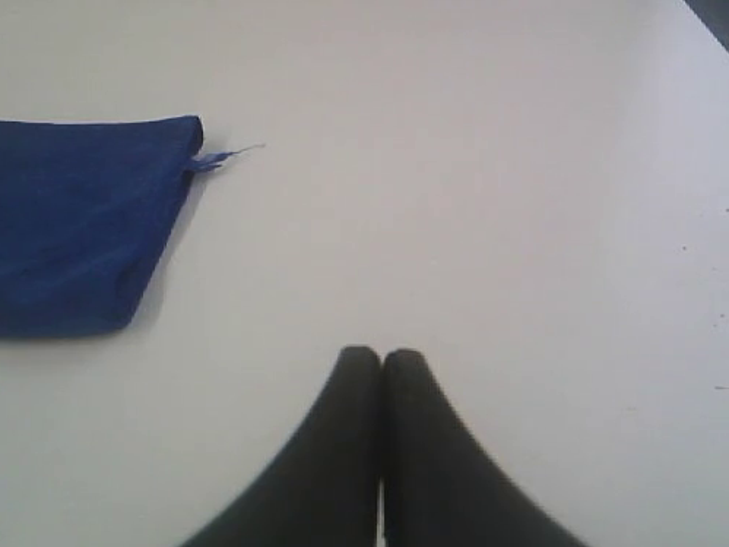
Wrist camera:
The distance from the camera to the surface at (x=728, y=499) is 0.28 m.
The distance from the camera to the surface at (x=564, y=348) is 0.33 m.
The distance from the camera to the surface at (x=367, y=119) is 0.49 m.
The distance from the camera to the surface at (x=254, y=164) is 0.45 m.
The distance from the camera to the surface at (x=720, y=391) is 0.31 m.
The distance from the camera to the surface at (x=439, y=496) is 0.08 m.
